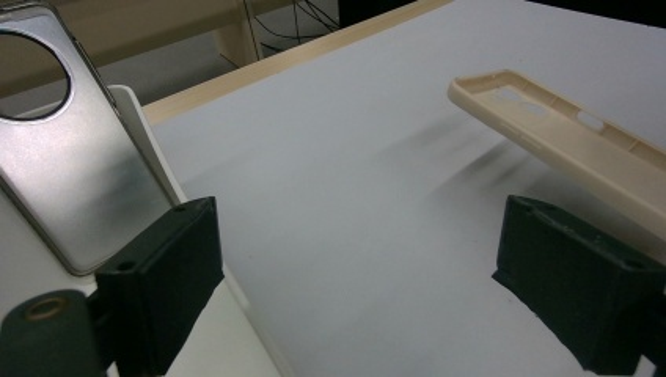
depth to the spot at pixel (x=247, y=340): 0.198 m
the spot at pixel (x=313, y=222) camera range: 0.259 m
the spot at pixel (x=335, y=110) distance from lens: 0.365 m
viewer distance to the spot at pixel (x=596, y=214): 0.241 m
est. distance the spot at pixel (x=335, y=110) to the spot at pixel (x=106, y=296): 0.323 m
